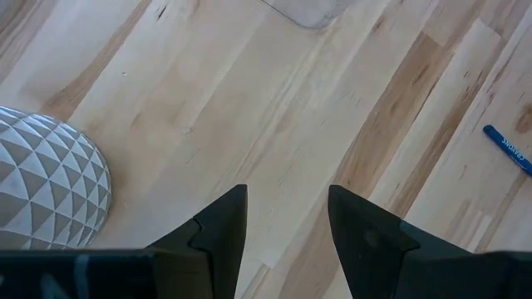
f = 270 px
If I poke the blue pen near column 503, row 144 on its right side, will it slide toward the centre of the photo? Answer in JSON.
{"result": "yes"}
What sign is the white patterned plant pot near column 54, row 170's horizontal offset from centre if leftward counts as positive, positive or negative? Answer in JSON.
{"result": "positive"}
